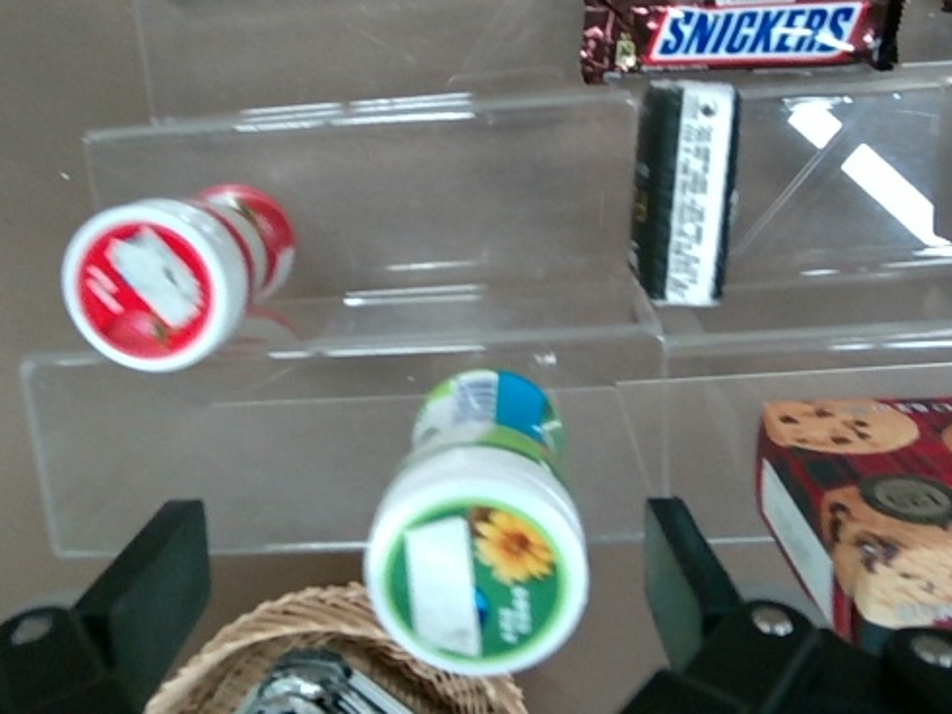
To tow the green gum farther from the red lid, which way should the robot drag it, right or left?
a. right
b. left
Answer:
a
Stitching this image onto the right end of a panorama, would the red lid sit nearer the stitch line than the far edge?
a. no
b. yes
Answer:
b
After turning the picture upside down, would the green gum end up nearer the bottom edge than the red lid?
a. no
b. yes
Answer:
a
The red plaid cookie box located at x=933, y=511 never gets reached by a sideways scan starting at the image centre if the scan goes which way, right or left?
a. left
b. right
Answer:
a
